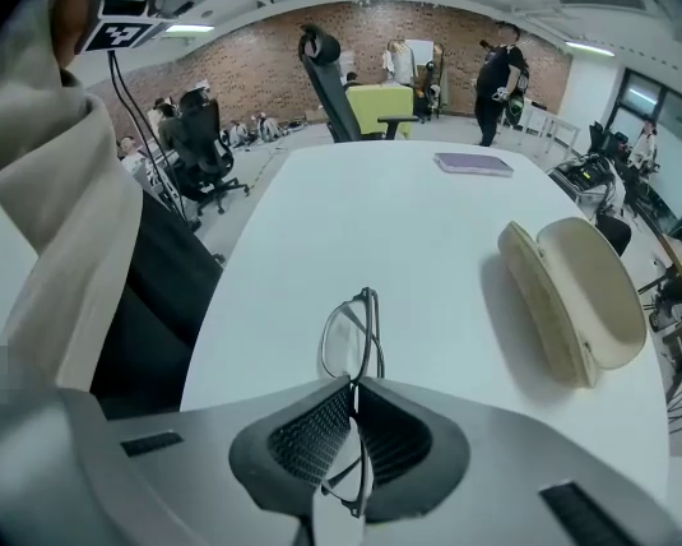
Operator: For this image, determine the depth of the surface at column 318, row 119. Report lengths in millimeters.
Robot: roughly 3451 mm
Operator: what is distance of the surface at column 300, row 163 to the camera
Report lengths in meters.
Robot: roughly 0.377 m
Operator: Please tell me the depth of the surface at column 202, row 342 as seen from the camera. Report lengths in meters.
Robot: roughly 0.171 m
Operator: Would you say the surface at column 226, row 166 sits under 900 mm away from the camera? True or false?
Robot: false
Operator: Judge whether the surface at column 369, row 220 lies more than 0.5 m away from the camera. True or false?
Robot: false
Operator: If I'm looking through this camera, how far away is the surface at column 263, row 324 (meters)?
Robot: roughly 0.175 m
